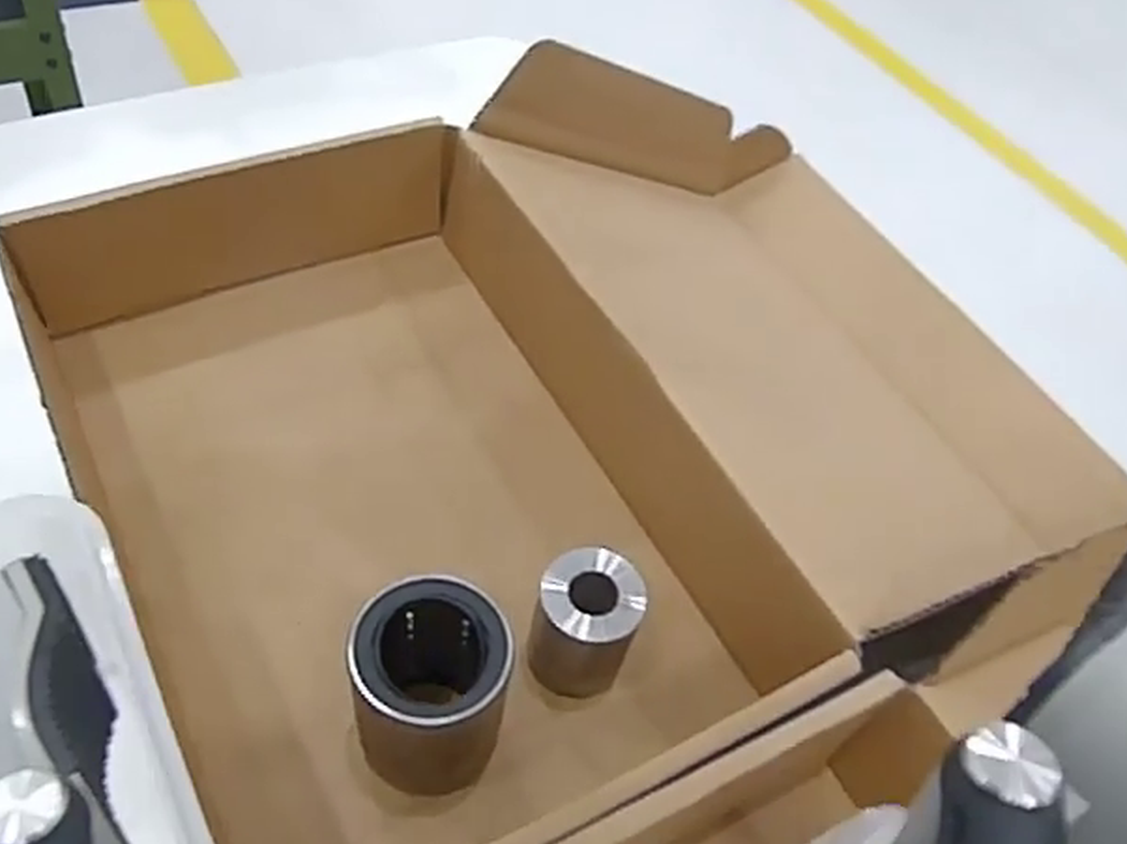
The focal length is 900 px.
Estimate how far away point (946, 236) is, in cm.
163.0
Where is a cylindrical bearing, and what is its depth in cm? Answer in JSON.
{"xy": [431, 642], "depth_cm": 29.9}
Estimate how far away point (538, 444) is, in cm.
41.6
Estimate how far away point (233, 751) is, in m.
0.321
